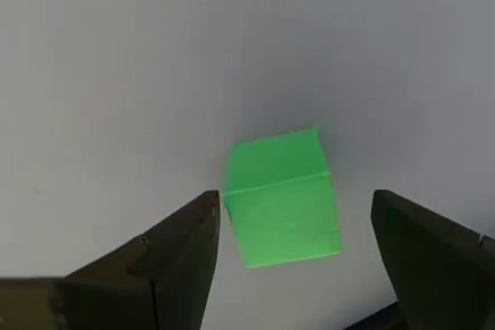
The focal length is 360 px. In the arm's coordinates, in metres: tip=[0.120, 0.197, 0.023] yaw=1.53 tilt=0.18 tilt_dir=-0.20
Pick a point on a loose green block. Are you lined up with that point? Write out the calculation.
Loose green block: at (282, 199)
Spot straight below the gripper: (296, 202)
Offset right in the image ≈ -0.005 m
Offset up in the image ≈ 0.006 m
Image right, in the arm's axes = (cos(yaw), sin(yaw)) = (cos(1.53), sin(1.53)) = (0.041, 0.999)
Image up, in the arm's axes = (-sin(yaw), cos(yaw)) = (-0.999, 0.041)
Move = offset right × image right + offset up × image up = -0.005 × (0.041, 0.999) + 0.006 × (-0.999, 0.041) = (-0.006, -0.005) m
Goal = tip + move = (0.120, 0.197) + (-0.006, -0.005) = (0.114, 0.192) m
Distance to move = √((-0.006)² + (-0.005)²) = 0.008 m
Lined up (within 0.02 m)? 0.008 < 0.02, so yes
